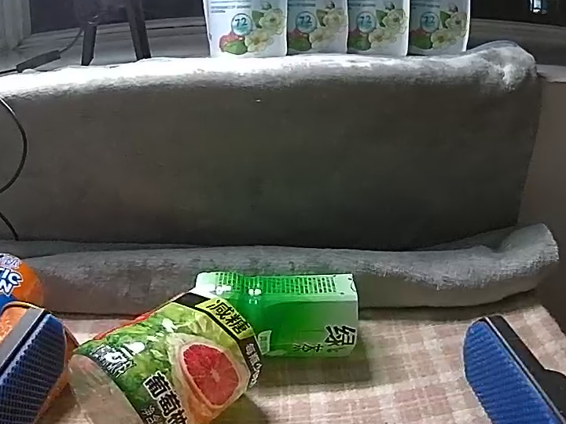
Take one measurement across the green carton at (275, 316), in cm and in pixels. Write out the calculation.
Actual span ≈ 5.9 cm
Endpoints: (275, 357), (277, 275)
Span in pixels = sqrt((277 - 275)^2 + (357 - 275)^2) = 82 px
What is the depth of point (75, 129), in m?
0.388
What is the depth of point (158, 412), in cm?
22.4
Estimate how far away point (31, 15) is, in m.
1.093
